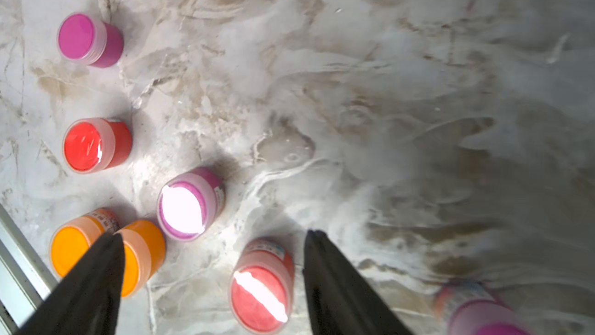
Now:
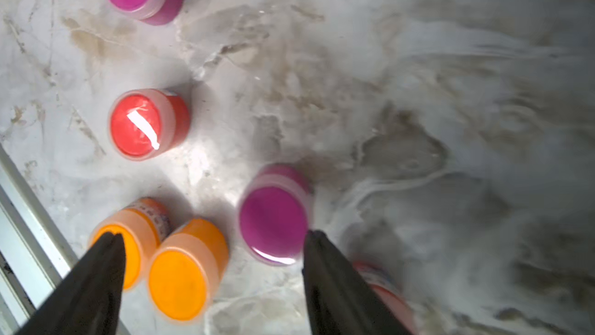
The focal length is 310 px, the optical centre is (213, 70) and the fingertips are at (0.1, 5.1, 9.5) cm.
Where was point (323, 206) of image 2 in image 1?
[233, 197]
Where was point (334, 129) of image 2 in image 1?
[237, 136]
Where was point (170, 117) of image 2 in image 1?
[110, 137]
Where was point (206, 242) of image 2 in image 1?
[143, 236]
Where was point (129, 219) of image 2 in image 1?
[84, 224]
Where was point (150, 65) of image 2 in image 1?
[100, 99]
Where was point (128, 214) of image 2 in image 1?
[83, 220]
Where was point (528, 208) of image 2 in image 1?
[370, 180]
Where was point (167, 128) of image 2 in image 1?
[108, 146]
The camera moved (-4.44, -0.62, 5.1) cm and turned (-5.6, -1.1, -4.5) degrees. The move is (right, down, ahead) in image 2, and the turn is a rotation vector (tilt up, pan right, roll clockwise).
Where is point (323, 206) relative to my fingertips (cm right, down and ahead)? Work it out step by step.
Same point in image 1: (233, 197)
Lens distortion: small
Corrected for the turn = (233, 197) rotated by (5.6, 1.1, 4.5) degrees = (230, 164)
Disparity in x = 230 - 323 = -93 px
Pixels from centre = 230 - 213 = 17 px
Depth = (focal length · move right - pixels from centre · move ahead) / disparity = (310 · (-4.44) - 17 · 5.1) / (-93) = (-1376.4 - 86.7) / (-93) = -1463.1 / (-93) = 15.7 cm
Right of the camera ≈ 5.6 cm
Down from the camera ≈ 6.5 cm
From the fingertips = (right, down, depth) - fingertips = (5.6, 6.5, 15.7) - (0.1, 5.1, 9.5) = (5.5, 1.4, 6.2) cm
Would closing now pinch that exact spot? no
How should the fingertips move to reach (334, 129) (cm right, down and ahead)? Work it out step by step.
Same point in image 1: (237, 136)
Lens distortion: small
Corrected for the turn = (237, 136) rotated by (5.6, 1.1, 4.5) degrees = (239, 107)
Disparity in x = 239 - 334 = -95 px
Pixels from centre = 239 - 213 = 26 px
Depth = (focal length · move right - pixels from centre · move ahead) / disparity = (310 · (-4.44) - 26 · 5.1) / (-95) = (-1376.4 - 132.6) / (-95) = -1509 / (-95) = 15.9 cm
Right of the camera ≈ 6.2 cm
Down from the camera ≈ 2.8 cm
From the fingertips = (right, down, depth) - fingertips = (6.2, 2.8, 15.9) - (0.1, 5.1, 9.5) = (6.1, -2.3, 6.4) cm
Would closing now pinch that exact spot? no
